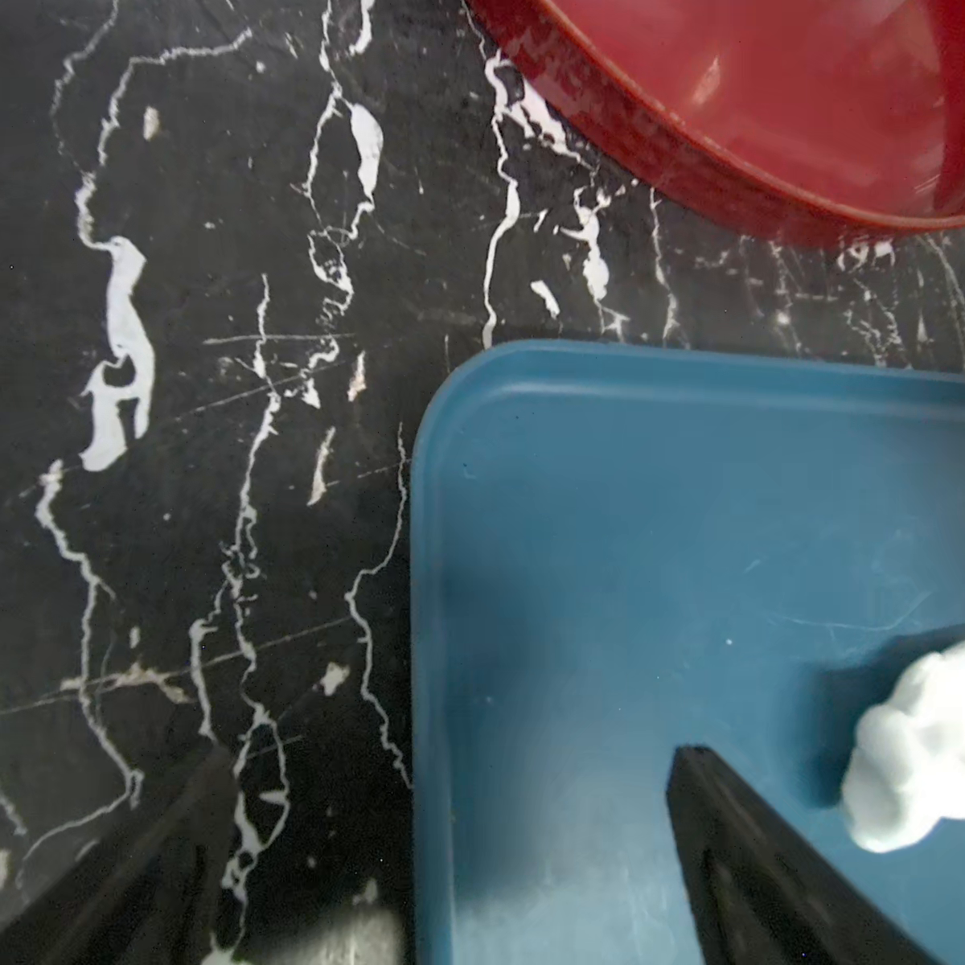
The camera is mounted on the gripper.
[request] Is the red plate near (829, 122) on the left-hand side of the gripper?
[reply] no
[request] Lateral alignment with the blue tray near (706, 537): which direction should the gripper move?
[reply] right
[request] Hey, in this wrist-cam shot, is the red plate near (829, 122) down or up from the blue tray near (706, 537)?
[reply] up
